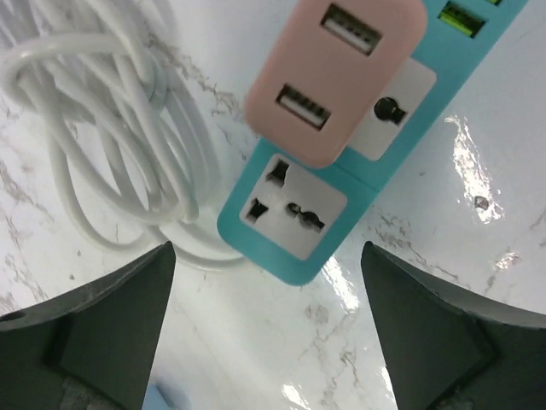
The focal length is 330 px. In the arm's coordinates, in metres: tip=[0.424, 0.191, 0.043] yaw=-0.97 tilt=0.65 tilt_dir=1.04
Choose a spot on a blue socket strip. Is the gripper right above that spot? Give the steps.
Blue socket strip: at (294, 213)
Where the gripper would land: (267, 252)
Offset right in the image ≈ 0.014 m
Offset up in the image ≈ 0.022 m
Image right, in the arm's axes = (cos(yaw), sin(yaw)) = (cos(-0.97), sin(-0.97)) = (0.565, -0.825)
Image up, in the arm's axes = (-sin(yaw), cos(yaw)) = (0.825, 0.565)
Move = offset right × image right + offset up × image up = 0.014 × (0.565, -0.825) + 0.022 × (0.825, 0.565) = (0.026, 0.001) m
New position = tip + move = (0.424, 0.191) + (0.026, 0.001) = (0.450, 0.192) m
Length of the move = √(0.026² + 0.001²) = 0.026 m
Lined up (within 0.02 m)? 0.026 ≥ 0.02, so no
